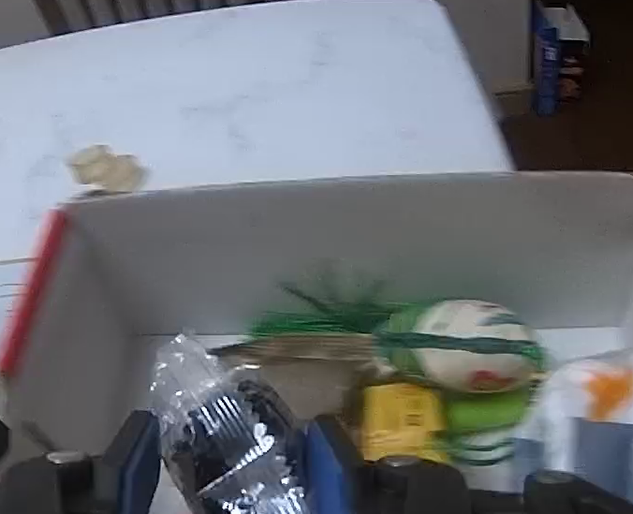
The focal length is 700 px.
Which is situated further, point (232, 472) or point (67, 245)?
point (67, 245)

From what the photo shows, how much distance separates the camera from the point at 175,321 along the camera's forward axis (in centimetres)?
37.7

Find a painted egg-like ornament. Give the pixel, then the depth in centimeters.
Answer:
(471,341), 28.5 centimeters

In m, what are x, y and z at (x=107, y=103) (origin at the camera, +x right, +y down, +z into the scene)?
(-0.173, -0.129, 0.554)

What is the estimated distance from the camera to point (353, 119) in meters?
0.49

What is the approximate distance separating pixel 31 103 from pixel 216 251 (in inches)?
13.72

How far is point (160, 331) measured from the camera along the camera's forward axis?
0.39m

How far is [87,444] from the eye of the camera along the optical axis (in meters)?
0.32

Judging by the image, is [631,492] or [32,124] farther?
[32,124]

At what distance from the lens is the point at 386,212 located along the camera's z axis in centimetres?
30.5

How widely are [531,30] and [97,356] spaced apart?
1.40 meters

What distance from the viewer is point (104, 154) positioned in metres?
0.49

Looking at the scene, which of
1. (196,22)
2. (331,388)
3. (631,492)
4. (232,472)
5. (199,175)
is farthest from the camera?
(196,22)

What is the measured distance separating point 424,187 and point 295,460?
0.18 metres

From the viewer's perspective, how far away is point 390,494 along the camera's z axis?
9.9cm

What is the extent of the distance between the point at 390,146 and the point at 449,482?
38.8cm

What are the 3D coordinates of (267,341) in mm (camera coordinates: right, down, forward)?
(-23, 39, 325)

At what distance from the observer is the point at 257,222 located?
1.035ft
